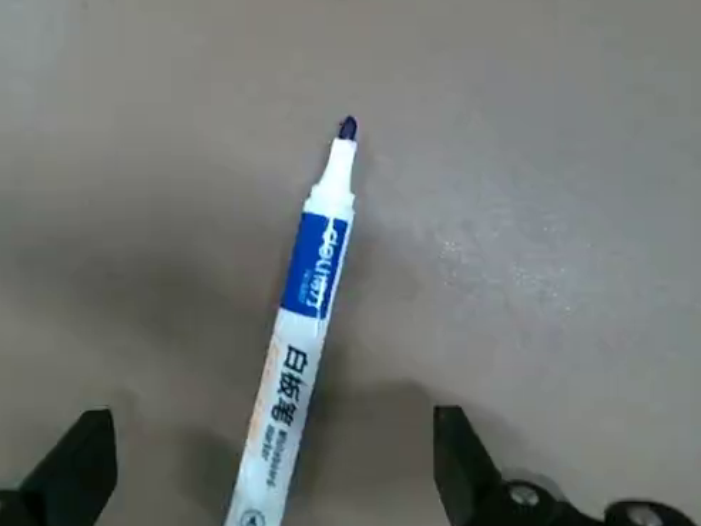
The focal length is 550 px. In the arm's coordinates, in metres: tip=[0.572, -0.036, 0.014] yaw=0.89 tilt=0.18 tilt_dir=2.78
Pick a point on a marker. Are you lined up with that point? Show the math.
Marker: pixel (318, 253)
Spot straight below the gripper: (279, 412)
Gap right in the image ≈ 0.012 m
Gap up in the image ≈ 0.046 m
Image right, in the arm's axes = (cos(yaw), sin(yaw)) = (cos(0.89), sin(0.89)) = (0.629, 0.777)
Image up, in the arm's axes = (-sin(yaw), cos(yaw)) = (-0.777, 0.629)
Move = gap right * image right + gap up * image up = 0.012 * (0.629, 0.777) + 0.046 * (-0.777, 0.629) = (-0.028, 0.038) m
Target = tip + move = (0.572, -0.036) + (-0.028, 0.038) = (0.544, 0.002) m
Length of the move = sqrt((-0.028)^2 + 0.038^2) = 0.047 m
Lined up (within 0.02 m)? 0.047 >= 0.02, so no
